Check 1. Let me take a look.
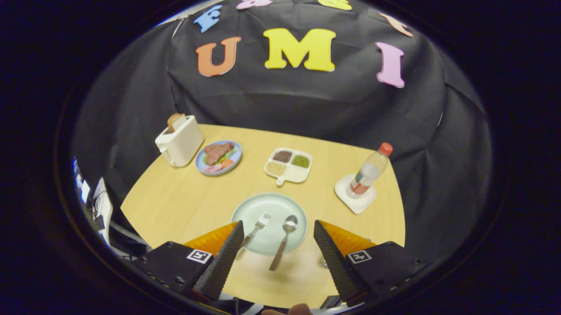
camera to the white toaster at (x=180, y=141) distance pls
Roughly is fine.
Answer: Roughly 0.41 m.
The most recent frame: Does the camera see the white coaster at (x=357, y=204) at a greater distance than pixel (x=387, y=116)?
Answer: No
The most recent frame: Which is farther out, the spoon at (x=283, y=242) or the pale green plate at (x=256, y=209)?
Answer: The pale green plate lies farther out.
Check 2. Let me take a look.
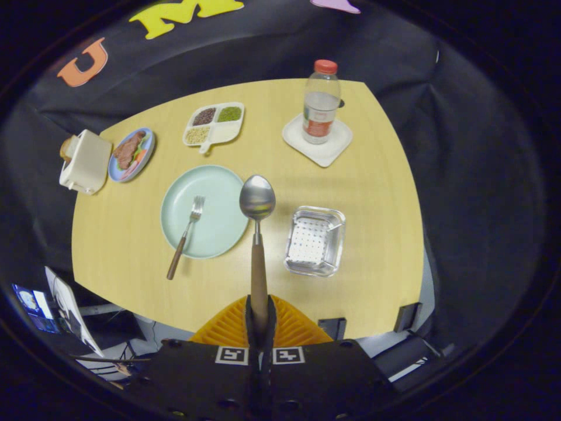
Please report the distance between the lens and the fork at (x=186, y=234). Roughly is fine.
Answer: 0.33 m.
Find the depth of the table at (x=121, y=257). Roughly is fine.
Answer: Its depth is about 0.35 m.
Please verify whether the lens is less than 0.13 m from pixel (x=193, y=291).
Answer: No
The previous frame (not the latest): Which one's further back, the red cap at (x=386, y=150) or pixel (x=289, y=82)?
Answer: Pixel (x=289, y=82), by depth.
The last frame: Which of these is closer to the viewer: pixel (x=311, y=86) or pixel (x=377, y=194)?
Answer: Pixel (x=311, y=86) is closest.
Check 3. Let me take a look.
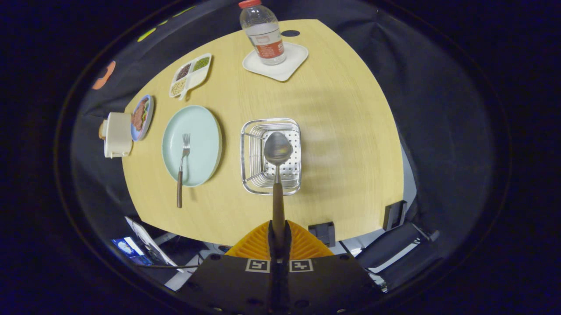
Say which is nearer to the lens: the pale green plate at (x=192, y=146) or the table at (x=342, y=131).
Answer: The table sits closer.
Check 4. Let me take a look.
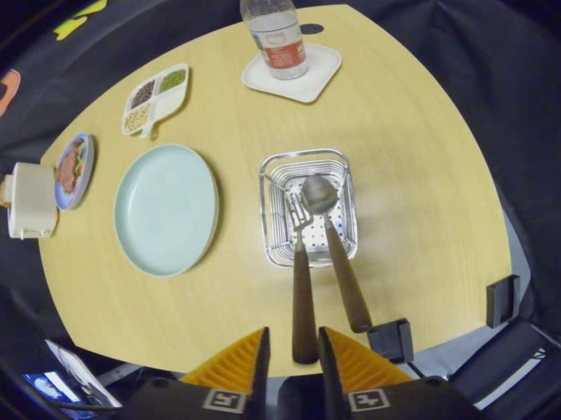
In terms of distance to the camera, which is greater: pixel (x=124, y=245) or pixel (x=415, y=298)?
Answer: It's pixel (x=124, y=245).
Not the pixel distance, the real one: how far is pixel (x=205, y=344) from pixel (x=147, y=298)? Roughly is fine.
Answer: Estimated: 0.13 m.
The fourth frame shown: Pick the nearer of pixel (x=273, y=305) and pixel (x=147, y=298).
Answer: Pixel (x=273, y=305).
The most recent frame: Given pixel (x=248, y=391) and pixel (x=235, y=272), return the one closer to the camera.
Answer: Closer: pixel (x=248, y=391)
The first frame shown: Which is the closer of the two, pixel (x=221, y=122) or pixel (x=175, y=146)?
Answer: Should be pixel (x=175, y=146).
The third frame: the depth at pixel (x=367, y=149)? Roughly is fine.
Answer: Looks like 0.24 m.
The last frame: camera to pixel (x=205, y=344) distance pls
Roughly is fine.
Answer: It's about 0.29 m away.
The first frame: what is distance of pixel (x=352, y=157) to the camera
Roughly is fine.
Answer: Depth: 0.53 m.
